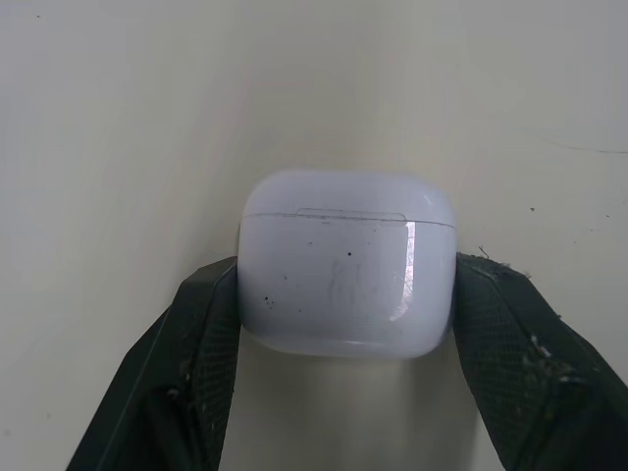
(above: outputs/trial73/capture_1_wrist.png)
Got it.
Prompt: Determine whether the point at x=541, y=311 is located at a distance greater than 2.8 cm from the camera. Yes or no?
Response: yes

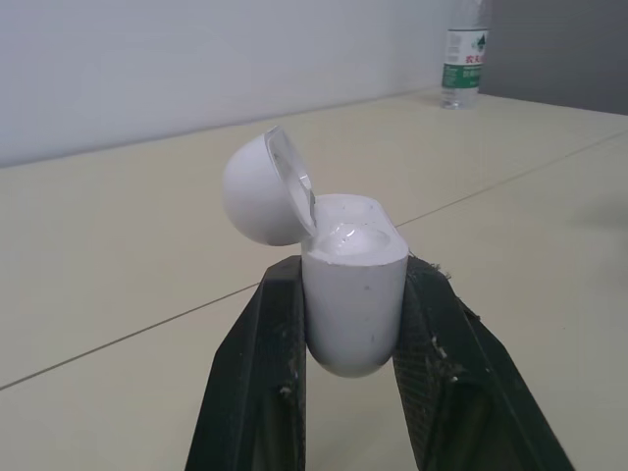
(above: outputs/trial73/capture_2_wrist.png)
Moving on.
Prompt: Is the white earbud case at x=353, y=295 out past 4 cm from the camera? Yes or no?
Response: yes

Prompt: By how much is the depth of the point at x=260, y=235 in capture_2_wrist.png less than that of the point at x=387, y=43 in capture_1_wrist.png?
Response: 4.8 cm

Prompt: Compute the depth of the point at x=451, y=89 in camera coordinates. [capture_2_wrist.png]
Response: approximately 70.5 cm

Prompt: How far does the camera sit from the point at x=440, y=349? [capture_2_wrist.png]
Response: approximately 6.1 cm

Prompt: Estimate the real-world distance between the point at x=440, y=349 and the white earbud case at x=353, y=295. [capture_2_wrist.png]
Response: approximately 1.7 cm

